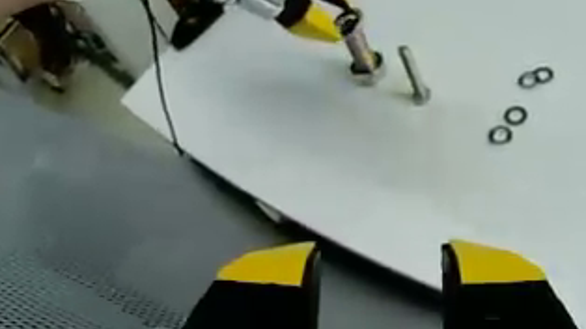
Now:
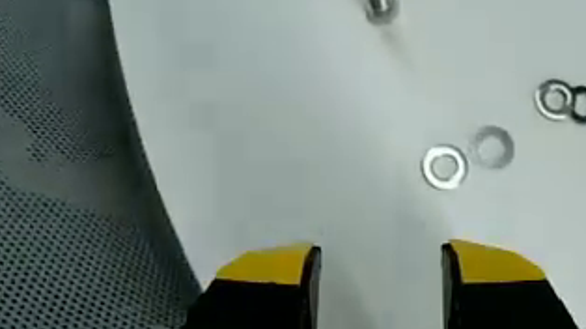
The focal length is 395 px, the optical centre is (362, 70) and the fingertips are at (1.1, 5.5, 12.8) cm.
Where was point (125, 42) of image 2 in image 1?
[264, 194]
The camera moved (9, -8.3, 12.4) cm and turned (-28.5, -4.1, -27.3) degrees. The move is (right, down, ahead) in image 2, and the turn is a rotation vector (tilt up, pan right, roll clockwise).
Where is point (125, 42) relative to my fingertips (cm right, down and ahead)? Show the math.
Match in image 1: (264, 194)
Lens distortion: too large to triangulate
Depth ≈ 22.2 cm
Right of the camera ≈ -15.3 cm
Down from the camera ≈ -1.8 cm
Offset = (right, down, depth) - fingertips = (-15.3, -1.8, 22.2) - (1.1, 5.5, 12.8) = (-16.4, -7.3, 9.4) cm
Would the fingertips close on that exact spot? no
